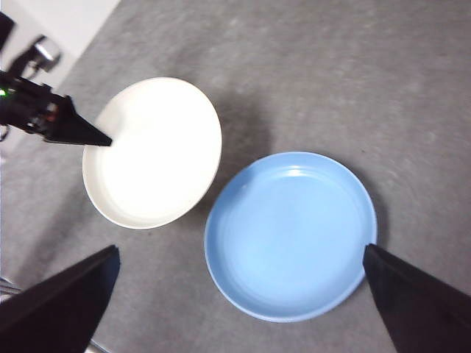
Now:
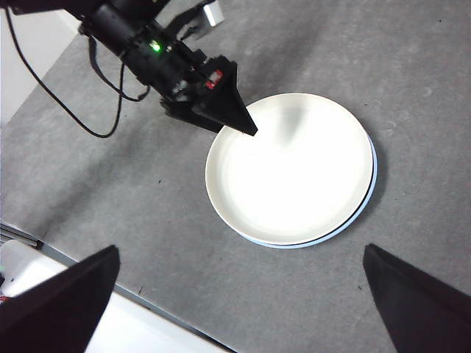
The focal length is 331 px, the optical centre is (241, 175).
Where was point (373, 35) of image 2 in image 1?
[369, 72]
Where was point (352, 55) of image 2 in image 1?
[348, 94]
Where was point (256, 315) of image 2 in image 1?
out of view
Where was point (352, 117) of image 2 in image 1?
[347, 170]
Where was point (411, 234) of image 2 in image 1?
hidden
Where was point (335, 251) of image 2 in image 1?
[335, 324]
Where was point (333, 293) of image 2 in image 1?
out of view
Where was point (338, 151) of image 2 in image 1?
[334, 205]
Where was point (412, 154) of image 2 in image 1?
[415, 210]
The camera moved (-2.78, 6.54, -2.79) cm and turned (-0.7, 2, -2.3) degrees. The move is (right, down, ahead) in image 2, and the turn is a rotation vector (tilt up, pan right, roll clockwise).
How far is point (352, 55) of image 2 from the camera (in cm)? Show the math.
Same point in image 1: (348, 94)
Lens distortion: small
With the camera's turn undone = (348, 94) rotated by (0.7, -2, 2.3) degrees = (339, 95)
Disparity in y = 95 − 55 = 40 px
Pixels from centre = 95 − 175 = -80 px
Depth = (focal length × move down − pixels from centre × move ahead) / disparity = (331 × 6.54 − (-80) × (-2.79)) / 40 = (2164.74 − 223.2) / 40 = 1941.54 / 40 = 48.5 cm
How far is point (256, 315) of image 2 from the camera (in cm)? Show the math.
Same point in image 1: out of view, so can't triangulate
Estimated depth ≈ 36.3 cm
